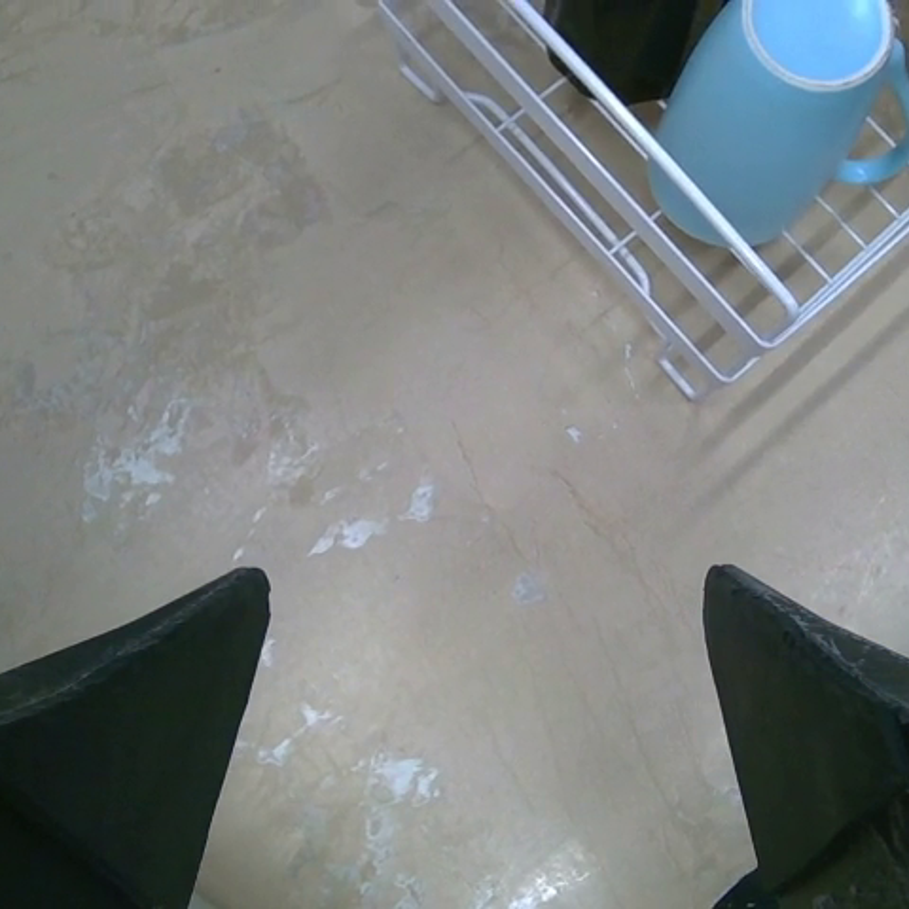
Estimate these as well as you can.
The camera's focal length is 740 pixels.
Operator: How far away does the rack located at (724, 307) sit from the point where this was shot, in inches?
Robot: 11.6 inches.
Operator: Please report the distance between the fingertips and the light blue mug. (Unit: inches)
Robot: My estimate: 8.9 inches.
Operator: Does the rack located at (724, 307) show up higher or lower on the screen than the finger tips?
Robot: In the picture, the rack located at (724, 307) appears higher than the finger tips.
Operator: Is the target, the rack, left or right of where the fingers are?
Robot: Hmm, right.
